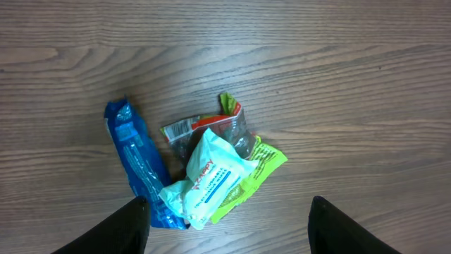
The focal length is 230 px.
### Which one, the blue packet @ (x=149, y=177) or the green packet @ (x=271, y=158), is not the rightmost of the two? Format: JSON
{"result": "the blue packet"}

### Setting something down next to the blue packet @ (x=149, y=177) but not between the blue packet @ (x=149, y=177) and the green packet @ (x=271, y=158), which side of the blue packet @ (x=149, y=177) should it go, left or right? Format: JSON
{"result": "left"}

